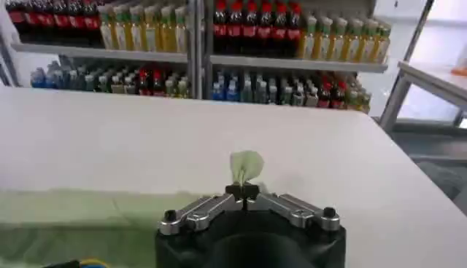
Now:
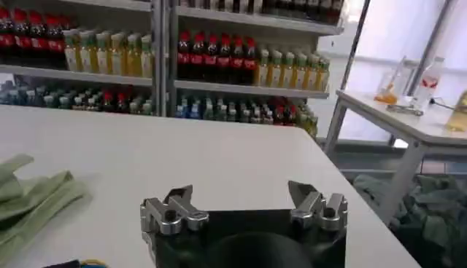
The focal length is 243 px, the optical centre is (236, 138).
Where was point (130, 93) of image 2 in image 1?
[165, 71]
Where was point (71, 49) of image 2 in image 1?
[106, 25]
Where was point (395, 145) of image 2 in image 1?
[461, 125]
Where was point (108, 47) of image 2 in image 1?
[142, 22]
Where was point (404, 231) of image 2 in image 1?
out of view
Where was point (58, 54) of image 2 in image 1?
[94, 32]
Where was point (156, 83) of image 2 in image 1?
[191, 59]
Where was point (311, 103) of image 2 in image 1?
[362, 77]
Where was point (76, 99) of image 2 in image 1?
[113, 78]
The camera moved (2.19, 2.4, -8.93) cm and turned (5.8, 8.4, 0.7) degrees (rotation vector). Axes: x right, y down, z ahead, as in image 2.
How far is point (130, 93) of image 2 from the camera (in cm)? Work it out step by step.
Match in image 1: (165, 71)
Lens distortion: small
With the camera's turn undone = (165, 71) rotated by (-5.8, -8.4, -0.7) degrees = (126, 95)
Disparity in x = 126 - 130 = -4 px, too small to triangulate
Depth ≈ 141.3 cm
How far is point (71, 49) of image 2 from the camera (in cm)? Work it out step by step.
Match in image 1: (106, 25)
Lens distortion: small
With the camera's turn undone = (106, 25) rotated by (-5.8, -8.4, -0.7) degrees = (62, 47)
Disparity in x = 62 - 71 = -9 px, too small to triangulate
Depth ≈ 117.8 cm
